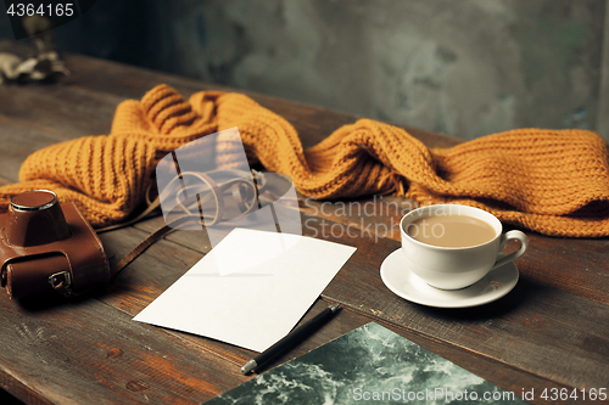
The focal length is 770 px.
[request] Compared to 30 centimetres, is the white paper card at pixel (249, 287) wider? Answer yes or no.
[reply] no
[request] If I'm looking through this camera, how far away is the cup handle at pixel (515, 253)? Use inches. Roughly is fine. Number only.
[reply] 31
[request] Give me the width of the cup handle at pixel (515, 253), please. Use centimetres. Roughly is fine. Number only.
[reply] 3
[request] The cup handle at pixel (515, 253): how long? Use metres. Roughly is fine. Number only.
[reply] 0.05
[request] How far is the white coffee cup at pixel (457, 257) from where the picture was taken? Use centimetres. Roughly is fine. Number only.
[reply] 75
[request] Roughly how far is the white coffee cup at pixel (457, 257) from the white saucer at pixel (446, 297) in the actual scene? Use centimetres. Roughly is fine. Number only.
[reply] 5
